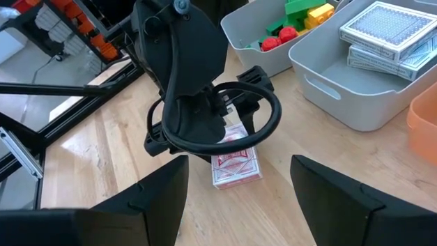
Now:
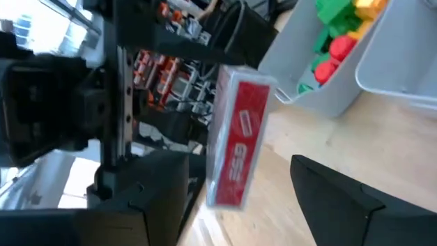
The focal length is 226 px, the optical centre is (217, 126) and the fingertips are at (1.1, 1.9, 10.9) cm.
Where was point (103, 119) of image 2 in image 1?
out of view
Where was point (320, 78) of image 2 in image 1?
[265, 46]
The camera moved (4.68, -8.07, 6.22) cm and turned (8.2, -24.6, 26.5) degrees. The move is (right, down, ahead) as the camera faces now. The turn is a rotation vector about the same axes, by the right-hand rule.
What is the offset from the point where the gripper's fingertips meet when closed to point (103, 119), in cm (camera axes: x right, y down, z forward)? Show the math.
Same point in image 1: out of view, so can't triangulate
Depth ≈ 14.5 cm
Right of the camera = (x − centre x) × depth / focal length = (103 − 217) × 14.5 / 226 = -7.3 cm
Down from the camera = (y − centre y) × depth / focal length = (119 − 126) × 14.5 / 226 = -0.4 cm
From the fingertips = (right, down, depth) − fingertips = (-7.3, -0.4, 14.5) − (1.1, 1.9, 10.9) = (-8.4, -2.3, 3.6) cm
Between the fingers? no
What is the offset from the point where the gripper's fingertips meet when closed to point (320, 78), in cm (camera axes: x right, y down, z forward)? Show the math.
Same point in image 1: (265, 46)
Lens distortion: small
With the camera's turn undone = (265, 46) rotated by (-8.2, 24.6, -26.5) degrees = (332, 32)
Shift in y = 32 − 78 = -46 px
Pixels from centre = 32 − 126 = -94 px
Depth = (focal length × move down − pixels from centre × move ahead) / shift = (226 × (-8.07) − (-94) × 6.22) / (-46) = (-1823.82 − (-584.68)) / (-46) = -1239.14 / (-46) = 26.9 cm
Right of the camera = (x − centre x) × depth / focal length = (320 − 217) × 26.9 / 226 = 12.3 cm
Down from the camera = (y − centre y) × depth / focal length = (78 − 126) × 26.9 / 226 = -5.7 cm
From the fingertips = (right, down, depth) − fingertips = (12.3, -5.7, 26.9) − (1.1, 1.9, 10.9) = (11.2, -7.6, 16.0) cm
Between the fingers? no
